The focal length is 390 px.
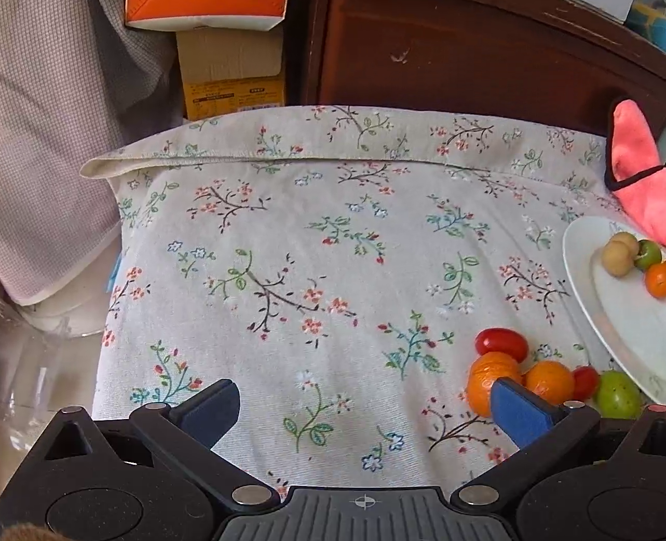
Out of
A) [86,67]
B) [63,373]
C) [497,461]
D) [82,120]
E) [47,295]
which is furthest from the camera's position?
[63,373]

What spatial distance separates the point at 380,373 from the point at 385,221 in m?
0.113

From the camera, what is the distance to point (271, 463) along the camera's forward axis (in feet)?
0.520

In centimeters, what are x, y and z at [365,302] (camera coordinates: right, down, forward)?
(1.9, 1.8, 22.1)

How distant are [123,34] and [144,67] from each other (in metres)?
0.059

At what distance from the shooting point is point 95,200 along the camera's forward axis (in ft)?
1.313

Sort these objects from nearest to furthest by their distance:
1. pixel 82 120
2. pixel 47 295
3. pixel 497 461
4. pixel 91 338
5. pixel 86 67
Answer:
pixel 497 461, pixel 86 67, pixel 82 120, pixel 47 295, pixel 91 338

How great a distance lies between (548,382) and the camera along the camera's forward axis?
6.43 inches

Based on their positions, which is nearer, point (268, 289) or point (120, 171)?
point (268, 289)

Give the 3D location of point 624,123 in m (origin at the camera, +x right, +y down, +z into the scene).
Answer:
(0.311, -0.166, 0.311)

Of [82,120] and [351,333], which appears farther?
[82,120]

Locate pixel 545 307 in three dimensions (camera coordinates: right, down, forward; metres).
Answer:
(0.139, 0.024, 0.228)

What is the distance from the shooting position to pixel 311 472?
0.516 feet

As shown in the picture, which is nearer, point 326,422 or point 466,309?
point 326,422

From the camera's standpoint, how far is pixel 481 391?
0.166 meters

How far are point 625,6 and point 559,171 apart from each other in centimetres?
23.6

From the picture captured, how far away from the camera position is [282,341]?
0.201 m

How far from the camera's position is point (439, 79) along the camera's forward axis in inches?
12.20

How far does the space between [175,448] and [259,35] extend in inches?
16.38

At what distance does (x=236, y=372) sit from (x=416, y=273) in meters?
0.123

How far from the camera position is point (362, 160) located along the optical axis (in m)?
0.318

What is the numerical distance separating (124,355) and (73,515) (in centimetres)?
15.9

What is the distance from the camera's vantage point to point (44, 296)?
1.426 feet
